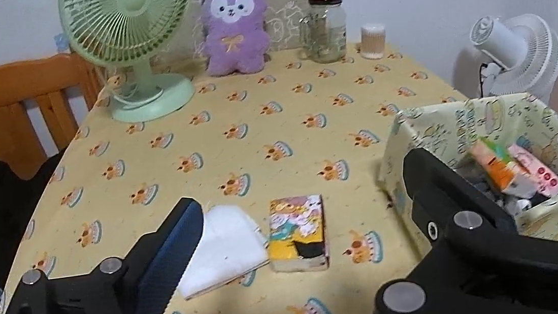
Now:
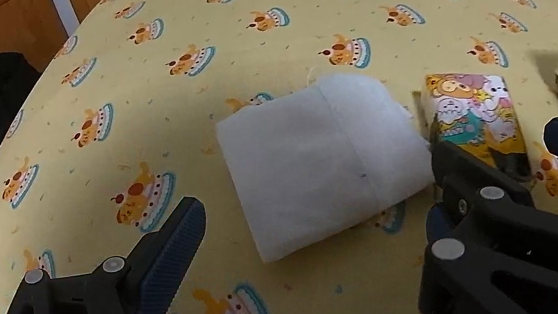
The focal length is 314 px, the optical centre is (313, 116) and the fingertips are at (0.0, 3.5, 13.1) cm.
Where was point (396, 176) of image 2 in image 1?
[241, 258]
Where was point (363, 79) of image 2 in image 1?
[230, 208]
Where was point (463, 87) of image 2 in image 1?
[289, 206]
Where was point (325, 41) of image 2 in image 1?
[223, 179]
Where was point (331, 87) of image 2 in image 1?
[212, 215]
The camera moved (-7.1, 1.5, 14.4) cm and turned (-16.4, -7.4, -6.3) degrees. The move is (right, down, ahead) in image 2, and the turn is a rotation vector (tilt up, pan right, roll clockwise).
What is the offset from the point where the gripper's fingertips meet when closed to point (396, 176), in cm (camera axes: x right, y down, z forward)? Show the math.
Same point in image 1: (241, 258)
Lens distortion: too large to triangulate
Depth ≈ 13.0 cm
Right of the camera ≈ 3.6 cm
Down from the camera ≈ 2.6 cm
From the fingertips = (right, down, depth) - fingertips = (3.6, 2.6, 13.0) - (0.0, 3.5, 13.1) = (3.6, -0.9, -0.1) cm
Between the fingers? maybe
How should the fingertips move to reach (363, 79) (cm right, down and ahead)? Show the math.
Same point in image 1: (230, 208)
Lens distortion: too large to triangulate
Depth ≈ 15.9 cm
Right of the camera = (x - centre x) * depth / focal length = (363 - 313) * 15.9 / 314 = 2.5 cm
Down from the camera = (y - centre y) * depth / focal length = (79 - 116) * 15.9 / 314 = -1.9 cm
From the fingertips = (right, down, depth) - fingertips = (2.5, -1.9, 15.9) - (0.0, 3.5, 13.1) = (2.5, -5.4, 2.8) cm
Between the fingers? no
